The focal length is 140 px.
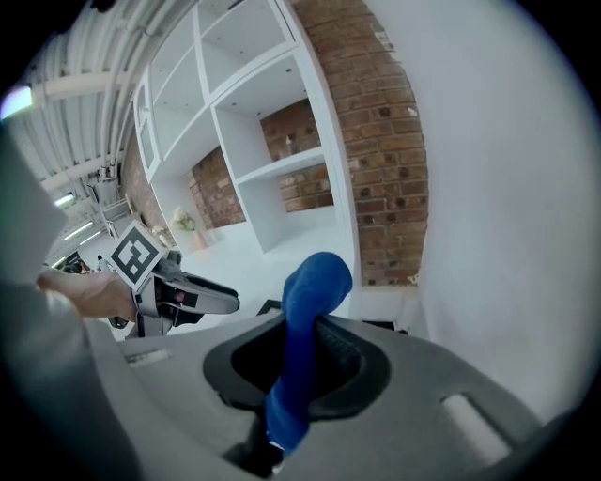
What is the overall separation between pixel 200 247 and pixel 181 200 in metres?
0.350

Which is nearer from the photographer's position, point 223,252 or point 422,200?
point 422,200

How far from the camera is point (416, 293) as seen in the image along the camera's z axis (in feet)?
1.891

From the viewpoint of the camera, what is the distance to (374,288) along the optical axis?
706 millimetres

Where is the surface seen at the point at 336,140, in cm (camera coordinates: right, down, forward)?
(7.1, -19.8, 24.5)

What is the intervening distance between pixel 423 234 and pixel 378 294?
0.374 metres

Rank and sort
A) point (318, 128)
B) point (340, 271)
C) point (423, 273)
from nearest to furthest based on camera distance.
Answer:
point (340, 271) < point (318, 128) < point (423, 273)

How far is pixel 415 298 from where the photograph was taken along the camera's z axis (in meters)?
0.556

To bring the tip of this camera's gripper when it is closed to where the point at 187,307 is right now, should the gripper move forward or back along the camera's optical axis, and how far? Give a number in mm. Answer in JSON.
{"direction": "forward", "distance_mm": 35}

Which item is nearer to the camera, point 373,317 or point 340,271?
point 340,271

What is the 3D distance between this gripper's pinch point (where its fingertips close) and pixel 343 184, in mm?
256

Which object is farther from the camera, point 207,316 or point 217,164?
point 217,164

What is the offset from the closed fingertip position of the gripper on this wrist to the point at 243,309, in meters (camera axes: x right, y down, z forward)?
(-0.112, 0.093, 0.160)

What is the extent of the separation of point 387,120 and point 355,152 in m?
0.174

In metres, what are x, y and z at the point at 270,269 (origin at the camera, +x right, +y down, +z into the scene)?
(-0.083, 0.082, 0.385)

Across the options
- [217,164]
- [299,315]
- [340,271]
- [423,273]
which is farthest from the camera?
[217,164]

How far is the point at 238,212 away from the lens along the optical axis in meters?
0.844

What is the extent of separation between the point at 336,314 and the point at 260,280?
0.705 feet

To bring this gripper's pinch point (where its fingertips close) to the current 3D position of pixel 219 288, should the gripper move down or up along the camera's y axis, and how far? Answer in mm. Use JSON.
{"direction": "down", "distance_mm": 36}

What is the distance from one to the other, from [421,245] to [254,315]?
2.326 ft

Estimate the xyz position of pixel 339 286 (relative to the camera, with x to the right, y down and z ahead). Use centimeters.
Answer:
(3.1, 3.7, 10.9)

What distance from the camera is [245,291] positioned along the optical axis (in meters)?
0.322

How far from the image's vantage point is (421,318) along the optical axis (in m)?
0.486

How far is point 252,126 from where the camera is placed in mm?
418

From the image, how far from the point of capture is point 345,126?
0.442 m

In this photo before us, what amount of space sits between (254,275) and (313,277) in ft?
1.036

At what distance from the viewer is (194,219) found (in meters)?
0.852
